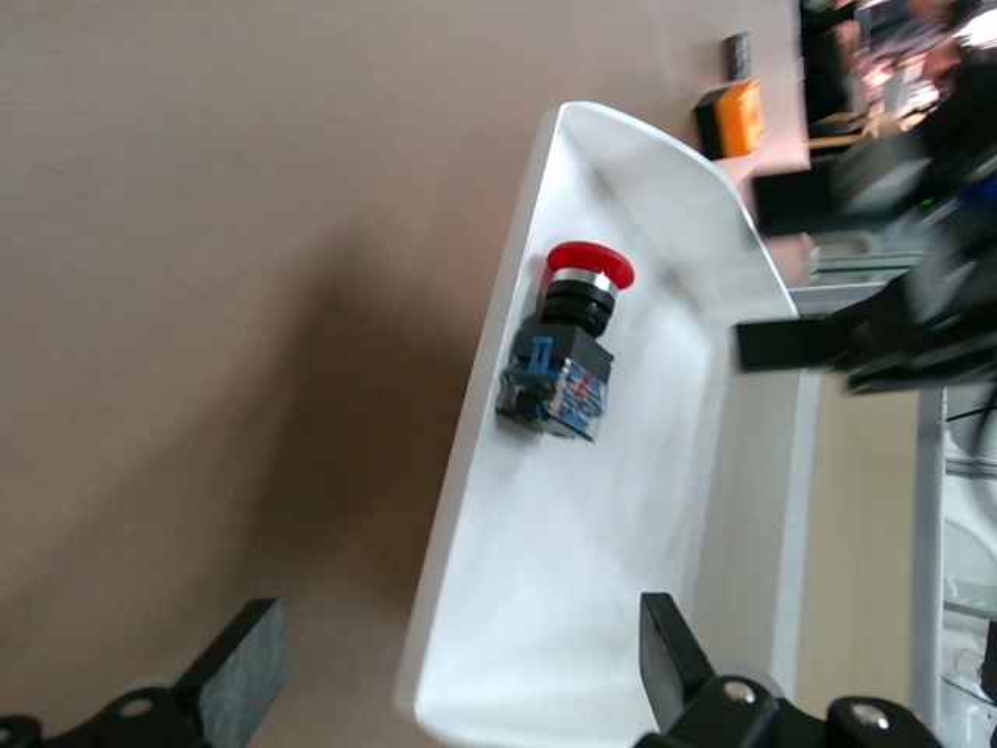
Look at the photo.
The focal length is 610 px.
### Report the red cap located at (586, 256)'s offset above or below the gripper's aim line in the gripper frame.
up by 10.8 centimeters

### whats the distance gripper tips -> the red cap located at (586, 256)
16.8 centimeters

